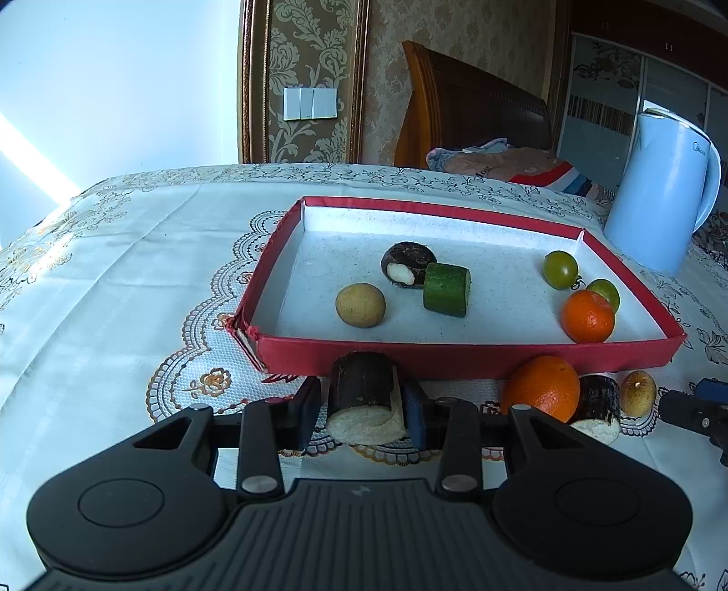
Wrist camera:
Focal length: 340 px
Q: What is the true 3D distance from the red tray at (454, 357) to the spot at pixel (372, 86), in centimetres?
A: ~109.8 centimetres
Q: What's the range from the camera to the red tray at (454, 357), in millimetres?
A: Somewhere near 163 millimetres.
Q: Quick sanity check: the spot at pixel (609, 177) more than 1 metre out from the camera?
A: yes
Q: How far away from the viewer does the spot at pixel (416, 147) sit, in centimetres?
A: I'd say 112.1 centimetres.
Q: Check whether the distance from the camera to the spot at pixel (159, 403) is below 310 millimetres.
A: yes
